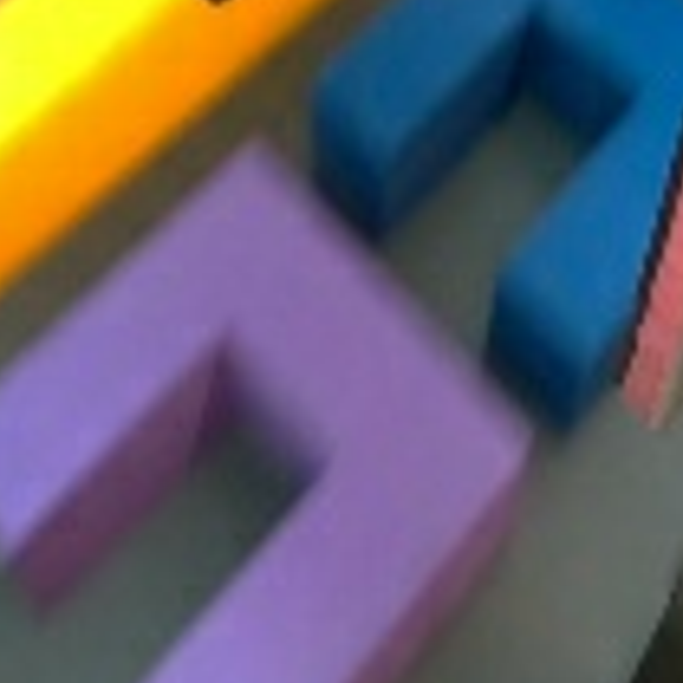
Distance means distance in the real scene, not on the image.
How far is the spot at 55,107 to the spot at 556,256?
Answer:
roughly 5.4 in
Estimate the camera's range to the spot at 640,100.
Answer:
roughly 11.1 in
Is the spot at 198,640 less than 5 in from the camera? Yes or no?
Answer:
no
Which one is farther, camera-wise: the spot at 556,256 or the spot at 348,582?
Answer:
the spot at 556,256
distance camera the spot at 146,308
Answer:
roughly 10.1 in
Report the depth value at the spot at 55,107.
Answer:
roughly 11.0 in
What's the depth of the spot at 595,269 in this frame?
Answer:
roughly 10.2 in
